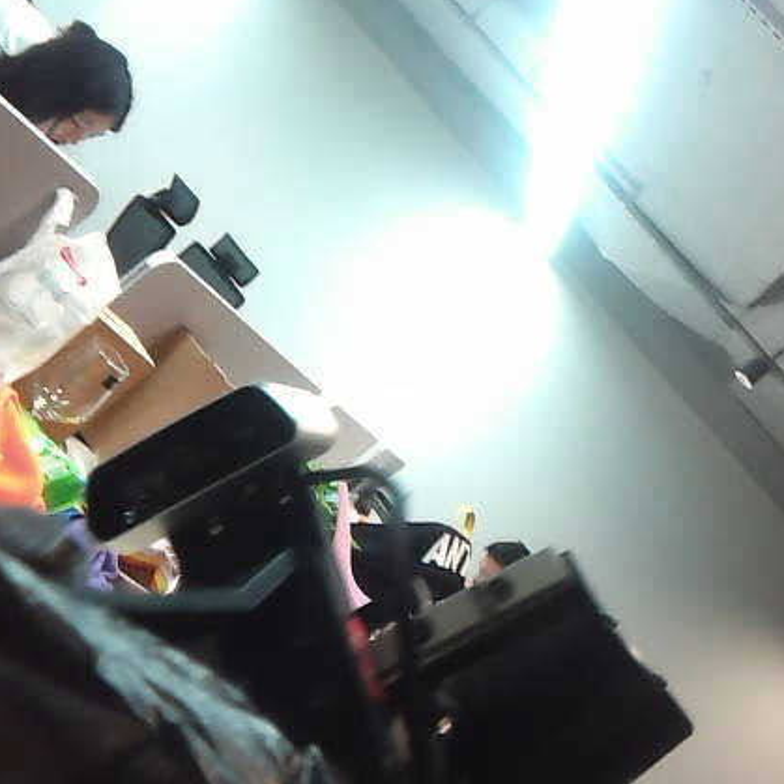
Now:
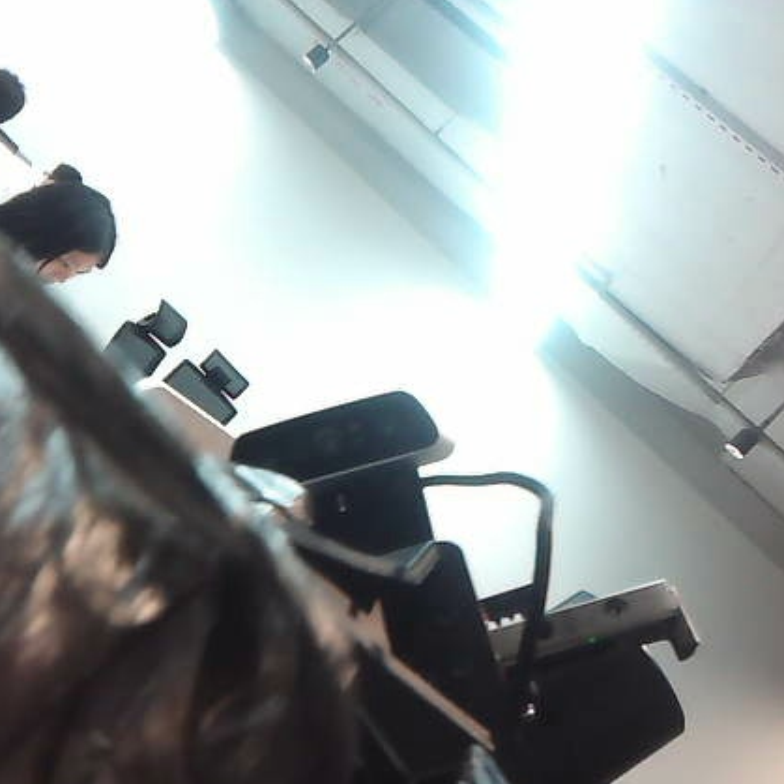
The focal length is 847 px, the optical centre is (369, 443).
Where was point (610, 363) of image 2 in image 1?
[627, 279]
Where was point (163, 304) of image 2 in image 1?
[176, 179]
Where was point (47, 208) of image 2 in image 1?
[62, 62]
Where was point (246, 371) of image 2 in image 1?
[256, 258]
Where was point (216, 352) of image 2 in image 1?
[227, 237]
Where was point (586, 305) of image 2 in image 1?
[610, 216]
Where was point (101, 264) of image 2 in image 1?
[116, 128]
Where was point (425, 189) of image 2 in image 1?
[456, 80]
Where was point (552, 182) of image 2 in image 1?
[591, 82]
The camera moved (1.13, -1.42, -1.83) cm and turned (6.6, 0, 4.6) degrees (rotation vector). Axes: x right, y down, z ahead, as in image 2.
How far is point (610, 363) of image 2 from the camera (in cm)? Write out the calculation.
In image 1: (627, 279)
Lens distortion: small
Without the rotation = (627, 279) rotated by (-6.6, 0, -4.6) degrees = (613, 359)
Shift in y = 359 - 363 = -4 px, too small to triangulate
Estimated depth ≈ 480.4 cm
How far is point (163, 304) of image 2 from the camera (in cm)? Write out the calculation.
In image 1: (176, 179)
Lens distortion: small
Without the rotation = (176, 179) rotated by (-6.6, 0, -4.6) degrees = (165, 298)
Shift in y = 298 - 304 = -6 px, too small to triangulate
Estimated depth ≈ 361.0 cm
